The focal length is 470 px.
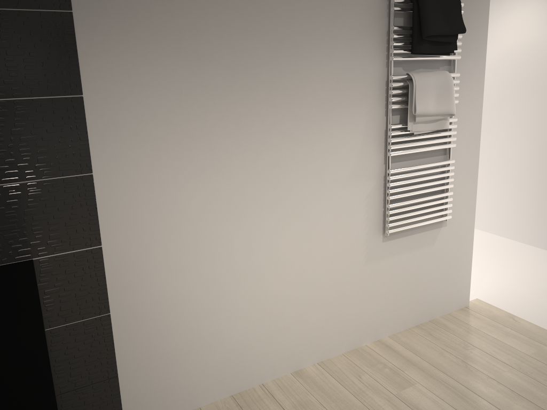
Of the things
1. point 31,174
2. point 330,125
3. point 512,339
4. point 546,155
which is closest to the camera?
point 31,174

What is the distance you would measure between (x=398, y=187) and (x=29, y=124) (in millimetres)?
1745

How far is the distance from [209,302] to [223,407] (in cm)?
50

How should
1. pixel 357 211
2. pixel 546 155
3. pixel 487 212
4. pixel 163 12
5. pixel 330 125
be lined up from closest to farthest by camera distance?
pixel 163 12
pixel 330 125
pixel 357 211
pixel 546 155
pixel 487 212

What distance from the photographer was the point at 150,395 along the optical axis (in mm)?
2013

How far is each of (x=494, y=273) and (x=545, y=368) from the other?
1.18m

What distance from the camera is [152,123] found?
1.80 meters

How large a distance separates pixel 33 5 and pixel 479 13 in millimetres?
2170

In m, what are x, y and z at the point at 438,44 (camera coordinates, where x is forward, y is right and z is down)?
(2.33, 0.81, -0.71)

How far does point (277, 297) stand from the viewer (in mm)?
2243

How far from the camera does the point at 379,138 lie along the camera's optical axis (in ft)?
7.76

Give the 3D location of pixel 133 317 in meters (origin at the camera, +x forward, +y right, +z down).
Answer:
(1.91, -0.57, 0.52)

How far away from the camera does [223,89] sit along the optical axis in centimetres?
191

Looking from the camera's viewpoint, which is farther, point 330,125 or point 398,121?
point 398,121

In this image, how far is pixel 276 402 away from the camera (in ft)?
7.09

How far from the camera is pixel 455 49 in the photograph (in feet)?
7.86

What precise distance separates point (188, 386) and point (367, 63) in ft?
5.55

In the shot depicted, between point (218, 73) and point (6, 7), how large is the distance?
2.45ft

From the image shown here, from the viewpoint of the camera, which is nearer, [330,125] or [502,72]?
[330,125]

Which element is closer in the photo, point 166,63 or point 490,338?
point 166,63

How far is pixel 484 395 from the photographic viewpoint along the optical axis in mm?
2162

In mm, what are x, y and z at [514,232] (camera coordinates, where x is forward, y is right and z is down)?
(4080, 2078, 371)

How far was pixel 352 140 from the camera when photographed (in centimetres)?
229
